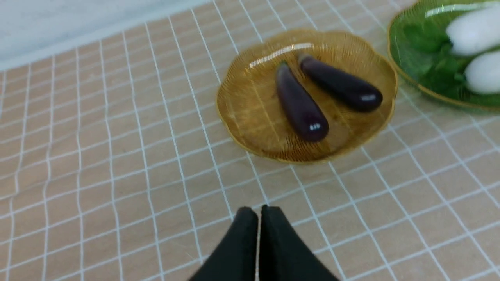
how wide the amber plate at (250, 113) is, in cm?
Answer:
24.3 centimetres
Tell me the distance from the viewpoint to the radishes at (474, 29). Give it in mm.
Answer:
477 millimetres
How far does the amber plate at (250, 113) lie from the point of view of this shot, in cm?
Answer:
52.6 centimetres
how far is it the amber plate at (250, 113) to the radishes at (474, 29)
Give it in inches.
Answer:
12.8 inches
